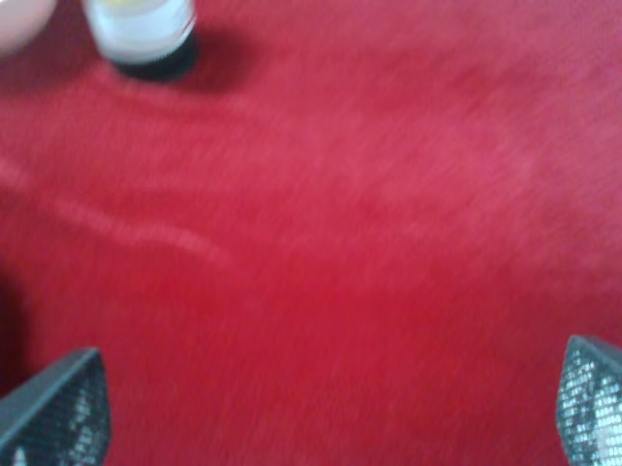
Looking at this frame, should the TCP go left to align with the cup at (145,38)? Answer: Yep
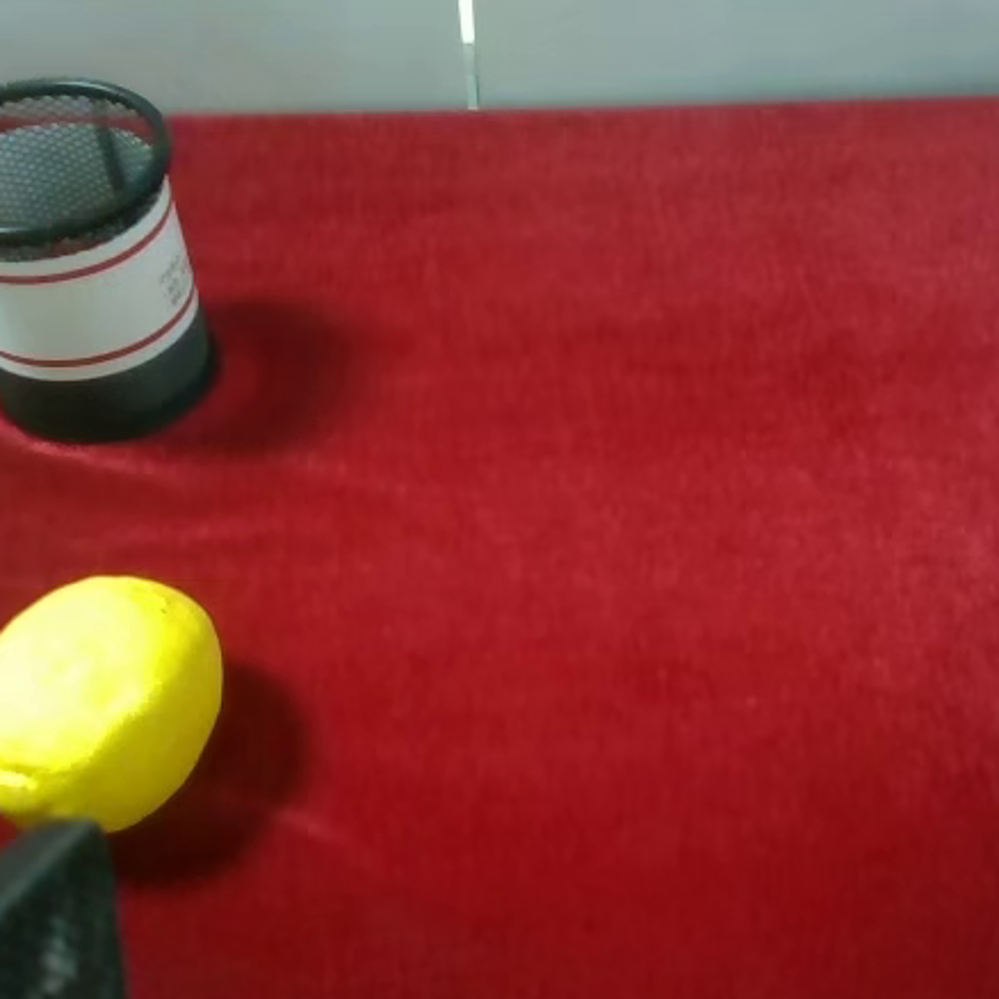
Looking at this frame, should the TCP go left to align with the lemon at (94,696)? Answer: Yep
